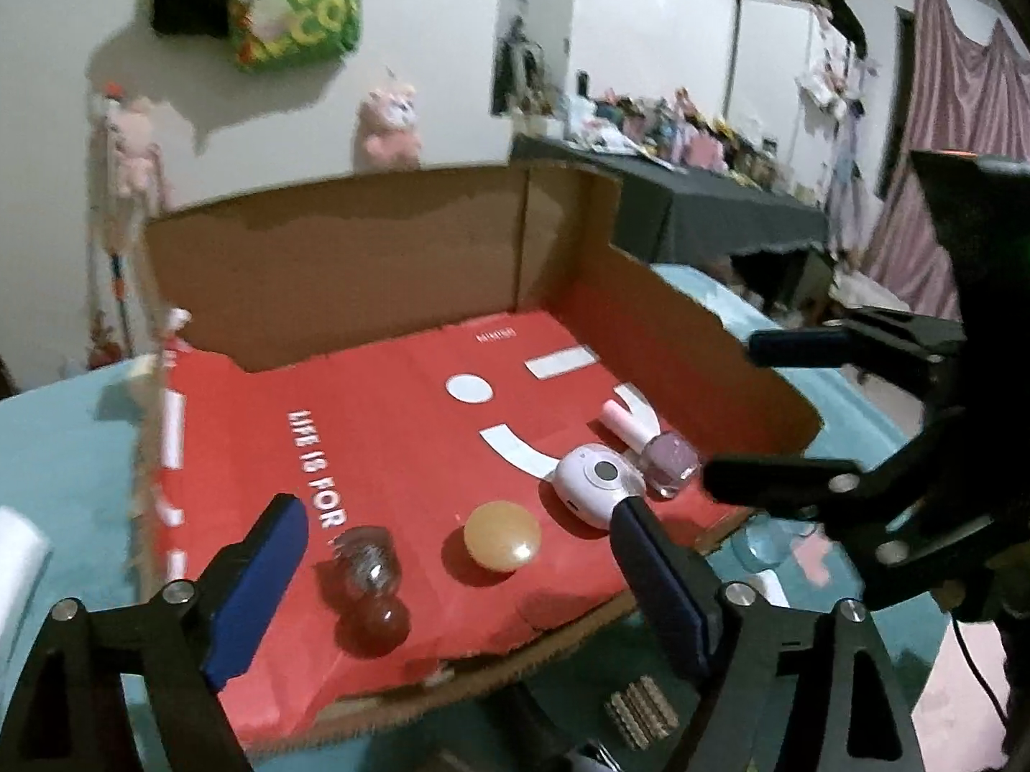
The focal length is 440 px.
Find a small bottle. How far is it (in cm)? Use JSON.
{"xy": [371, 574], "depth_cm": 17.9}
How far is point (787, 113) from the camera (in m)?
1.30
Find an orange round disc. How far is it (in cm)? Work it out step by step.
Location: (502, 536)
Edges: (470, 513), (533, 560)
Size in the image = √((533 - 470)² + (560 - 513)²) = 79 px
Physical size ≈ 3.8 cm
Depth = focal length × physical size / size in the image = 440 × 3.8 / 79 = 21.2 cm
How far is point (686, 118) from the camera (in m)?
1.39
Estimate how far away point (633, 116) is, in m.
1.26
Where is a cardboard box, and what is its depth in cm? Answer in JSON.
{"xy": [346, 269], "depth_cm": 30.5}
